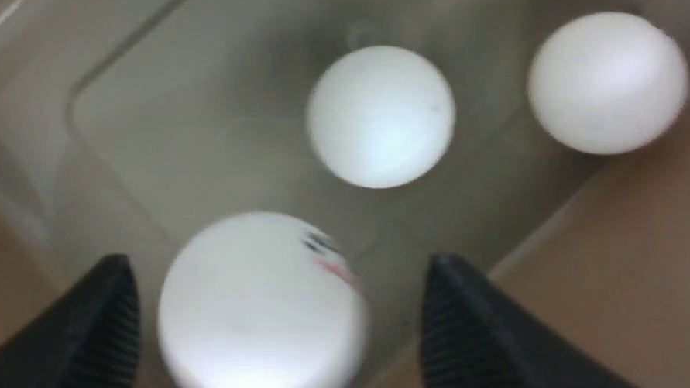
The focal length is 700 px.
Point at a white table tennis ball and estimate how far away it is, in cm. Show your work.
Position in the image: (609, 80)
Edges: (609, 12), (609, 153)
Size in the image = 153 - 12 = 141 px
Real size ≈ 3.8 cm
Depth = focal length · real size / size in the image = 700 · 3.8 / 141 = 18.9 cm
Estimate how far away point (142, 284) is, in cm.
21.0
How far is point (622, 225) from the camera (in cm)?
19.7
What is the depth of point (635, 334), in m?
0.164
